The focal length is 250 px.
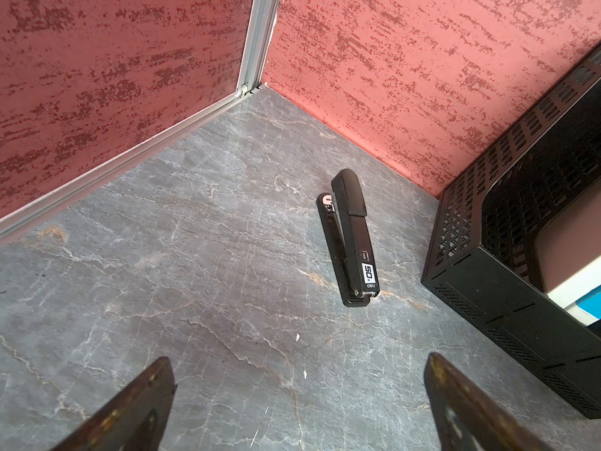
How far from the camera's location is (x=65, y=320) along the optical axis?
179 mm

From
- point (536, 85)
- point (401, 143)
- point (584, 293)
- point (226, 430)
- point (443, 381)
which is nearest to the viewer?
point (443, 381)

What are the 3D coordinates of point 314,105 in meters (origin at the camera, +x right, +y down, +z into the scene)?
(0.028, -0.228, 0.512)

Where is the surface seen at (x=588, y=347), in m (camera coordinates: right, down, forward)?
(0.307, 0.122, 0.274)

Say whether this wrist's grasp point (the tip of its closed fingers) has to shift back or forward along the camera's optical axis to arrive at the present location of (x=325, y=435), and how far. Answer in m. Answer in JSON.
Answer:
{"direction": "forward", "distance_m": 0.106}

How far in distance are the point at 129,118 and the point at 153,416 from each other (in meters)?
0.341

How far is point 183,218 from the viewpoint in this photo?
25.9 cm

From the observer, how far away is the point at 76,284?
0.635 ft

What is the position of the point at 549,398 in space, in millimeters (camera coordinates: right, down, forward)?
(304, 198, 314)

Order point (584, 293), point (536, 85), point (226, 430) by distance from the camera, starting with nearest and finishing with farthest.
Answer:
point (226, 430) < point (584, 293) < point (536, 85)

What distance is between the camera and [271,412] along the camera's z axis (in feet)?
0.645

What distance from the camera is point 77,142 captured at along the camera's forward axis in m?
0.268

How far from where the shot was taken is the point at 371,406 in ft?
0.747

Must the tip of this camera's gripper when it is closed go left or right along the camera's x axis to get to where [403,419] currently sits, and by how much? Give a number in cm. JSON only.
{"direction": "right", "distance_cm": 9.5}

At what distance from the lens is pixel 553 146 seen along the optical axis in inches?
15.37

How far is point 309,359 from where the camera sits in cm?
23.0

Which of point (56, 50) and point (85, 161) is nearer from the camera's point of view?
point (56, 50)

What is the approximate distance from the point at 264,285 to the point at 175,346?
0.089 meters

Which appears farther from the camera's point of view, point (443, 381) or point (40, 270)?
point (40, 270)

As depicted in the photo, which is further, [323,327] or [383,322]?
[383,322]

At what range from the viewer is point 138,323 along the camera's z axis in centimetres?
19.6

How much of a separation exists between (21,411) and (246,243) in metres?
0.185

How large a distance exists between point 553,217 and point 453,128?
19.7 centimetres

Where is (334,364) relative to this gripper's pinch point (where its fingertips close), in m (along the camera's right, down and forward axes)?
(0.032, 0.071, 0.141)

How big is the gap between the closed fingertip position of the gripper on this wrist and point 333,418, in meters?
0.155

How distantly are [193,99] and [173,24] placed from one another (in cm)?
11.9

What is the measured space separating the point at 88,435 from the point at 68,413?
144mm
